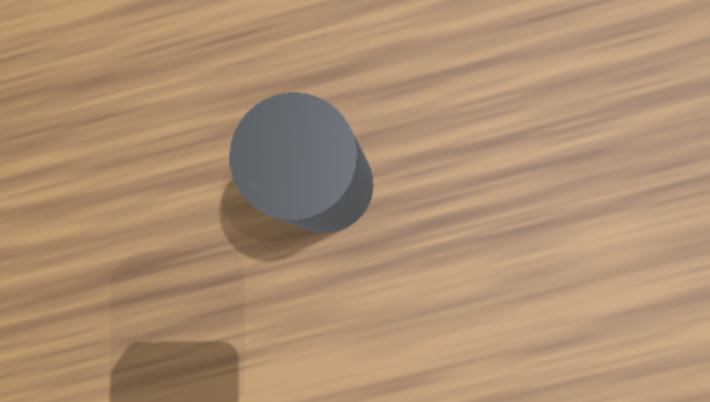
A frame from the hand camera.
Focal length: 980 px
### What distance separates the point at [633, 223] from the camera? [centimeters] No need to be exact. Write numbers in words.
twenty-nine centimetres

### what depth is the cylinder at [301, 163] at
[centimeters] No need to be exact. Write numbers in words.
twenty-two centimetres

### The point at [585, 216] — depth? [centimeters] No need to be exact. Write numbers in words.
twenty-nine centimetres

